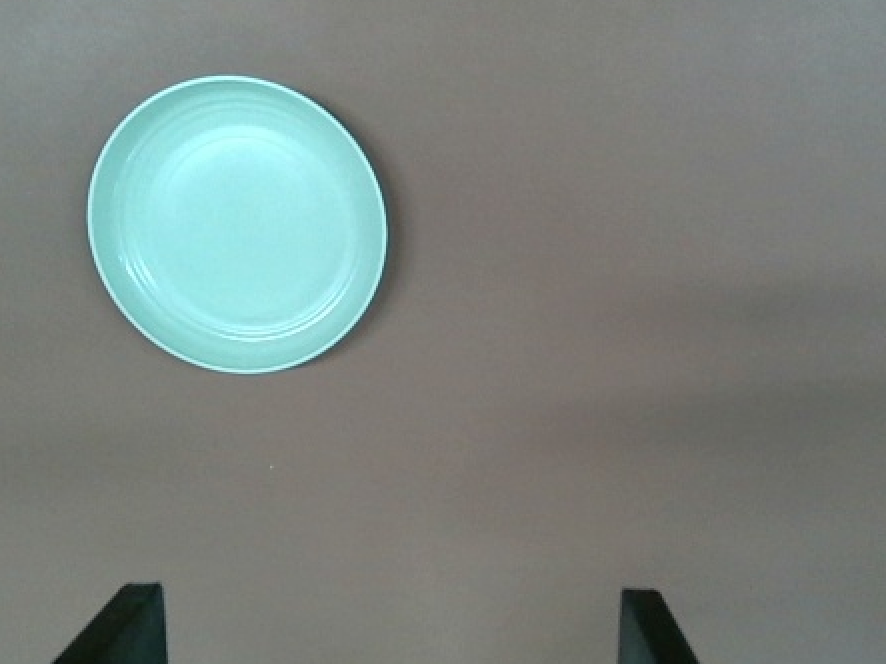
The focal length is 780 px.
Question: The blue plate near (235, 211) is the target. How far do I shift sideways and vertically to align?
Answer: 5 inches left and 4 inches up in the gripper's own frame.

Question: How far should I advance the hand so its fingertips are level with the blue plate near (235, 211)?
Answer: I'd say 15 inches.

